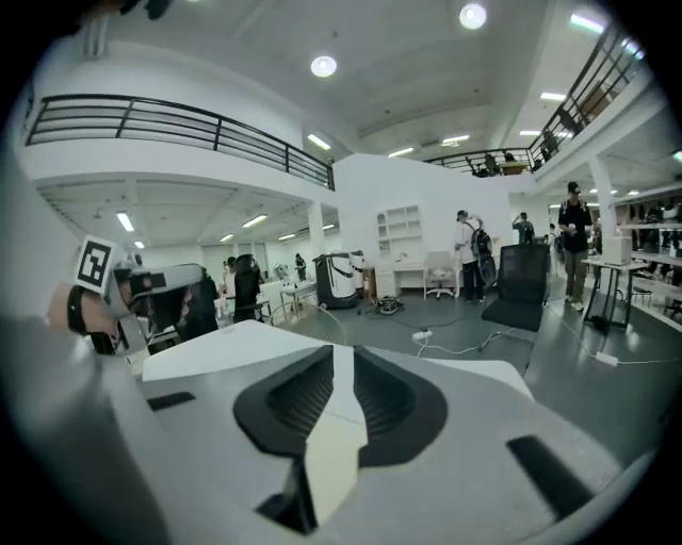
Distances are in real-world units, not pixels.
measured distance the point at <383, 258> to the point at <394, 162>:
7.6 ft.
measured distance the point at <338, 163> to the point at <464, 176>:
10.6 ft.
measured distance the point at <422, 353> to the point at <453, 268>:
6.9 ft.
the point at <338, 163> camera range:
13.6 ft.
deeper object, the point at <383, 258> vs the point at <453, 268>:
The point at <383, 258>.
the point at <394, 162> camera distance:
10.9 ft.
